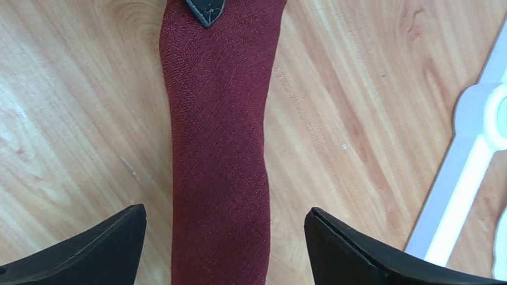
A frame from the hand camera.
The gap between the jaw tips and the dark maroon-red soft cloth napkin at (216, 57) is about eight centimetres.
